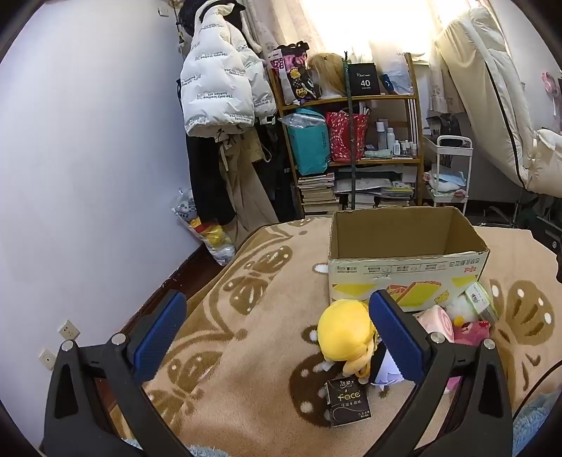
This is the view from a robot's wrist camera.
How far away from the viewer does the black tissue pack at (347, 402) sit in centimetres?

about 18.2 cm

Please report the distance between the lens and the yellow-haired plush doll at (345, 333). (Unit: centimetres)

about 21.7 cm

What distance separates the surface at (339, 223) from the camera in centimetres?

about 38.0 cm

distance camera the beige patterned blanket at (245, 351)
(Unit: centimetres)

about 29.0 cm

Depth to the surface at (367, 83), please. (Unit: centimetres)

about 77.1 cm

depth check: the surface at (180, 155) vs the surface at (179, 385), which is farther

the surface at (180, 155)

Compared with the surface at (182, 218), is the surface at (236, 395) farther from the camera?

nope

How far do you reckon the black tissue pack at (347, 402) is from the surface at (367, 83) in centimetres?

about 109.9 cm

